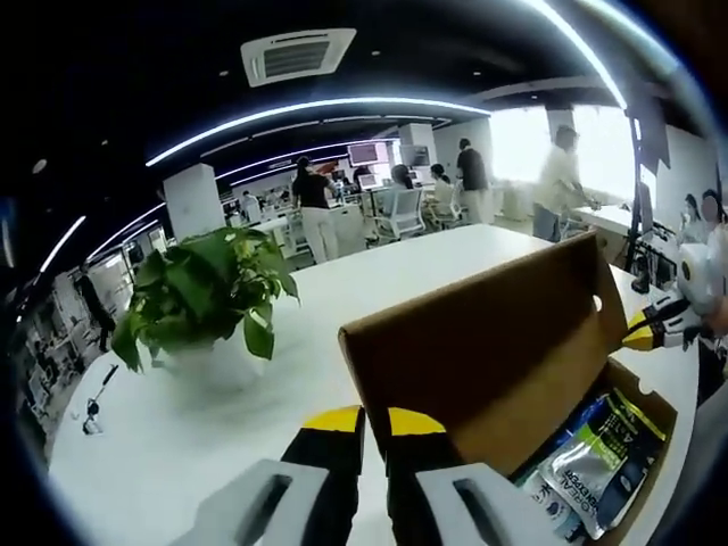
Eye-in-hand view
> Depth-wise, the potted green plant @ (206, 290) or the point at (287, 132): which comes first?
The potted green plant @ (206, 290).
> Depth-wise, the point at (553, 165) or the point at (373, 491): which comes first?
The point at (373, 491).
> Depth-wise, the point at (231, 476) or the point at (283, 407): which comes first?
The point at (231, 476).
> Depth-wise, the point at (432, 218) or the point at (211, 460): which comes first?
The point at (211, 460).
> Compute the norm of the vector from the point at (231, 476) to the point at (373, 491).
0.207m.
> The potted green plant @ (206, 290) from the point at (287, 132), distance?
5.517m.
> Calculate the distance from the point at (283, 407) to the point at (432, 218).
3.150m.
